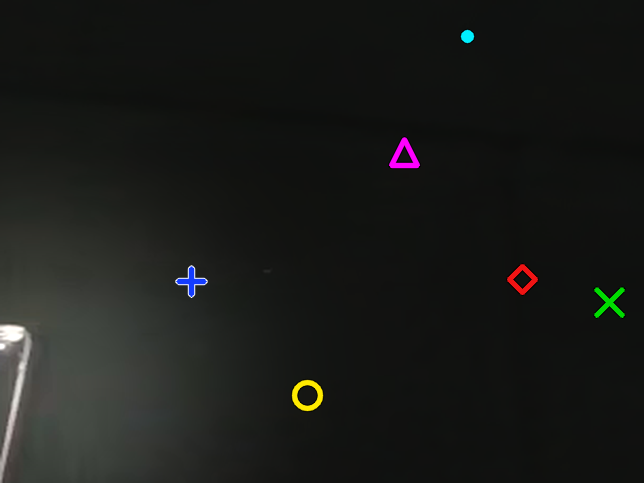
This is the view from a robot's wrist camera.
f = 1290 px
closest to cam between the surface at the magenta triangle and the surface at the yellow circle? The surface at the yellow circle
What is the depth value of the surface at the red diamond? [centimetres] Roughly 54.7 centimetres
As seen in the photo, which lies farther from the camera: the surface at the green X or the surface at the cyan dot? The surface at the cyan dot
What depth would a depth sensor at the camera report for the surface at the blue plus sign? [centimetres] Roughly 52.7 centimetres
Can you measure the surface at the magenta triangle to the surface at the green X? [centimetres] Roughly 11.4 centimetres
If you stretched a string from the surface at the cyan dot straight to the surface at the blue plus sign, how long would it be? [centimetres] Roughly 20.6 centimetres
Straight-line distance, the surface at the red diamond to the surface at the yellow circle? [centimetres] Roughly 11.2 centimetres
